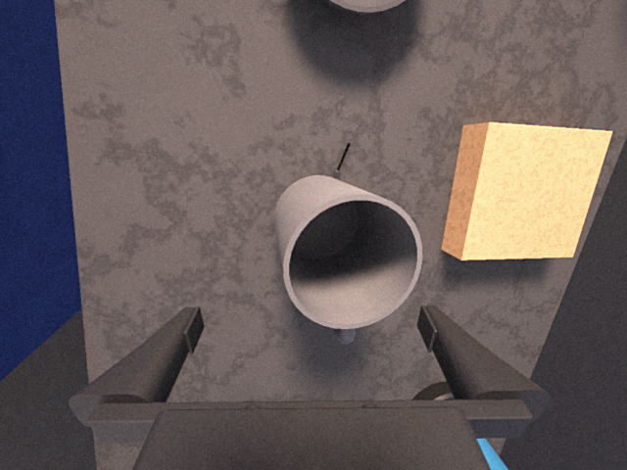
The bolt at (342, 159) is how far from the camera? About 24.3 cm from the camera.
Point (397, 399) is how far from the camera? About 33.8 cm from the camera.
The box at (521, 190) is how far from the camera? About 25.0 cm from the camera.
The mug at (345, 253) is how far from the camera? About 25.7 cm from the camera.
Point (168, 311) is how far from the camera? About 25.8 cm from the camera.
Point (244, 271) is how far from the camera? About 26.0 cm from the camera.
